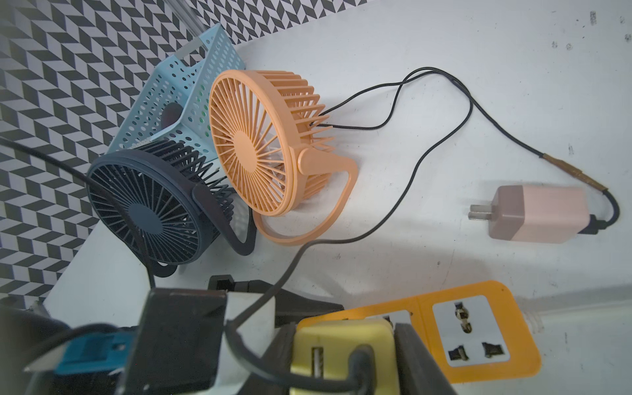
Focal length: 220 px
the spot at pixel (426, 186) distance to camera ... 21.6 centimetres
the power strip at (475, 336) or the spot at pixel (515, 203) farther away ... The spot at pixel (515, 203)
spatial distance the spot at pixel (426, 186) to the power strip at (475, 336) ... 12.4 centimetres
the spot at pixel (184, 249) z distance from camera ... 24.1 centimetres
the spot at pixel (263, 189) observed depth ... 21.2 centimetres
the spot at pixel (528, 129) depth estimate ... 20.1 centimetres
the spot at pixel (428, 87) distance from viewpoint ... 26.8 centimetres
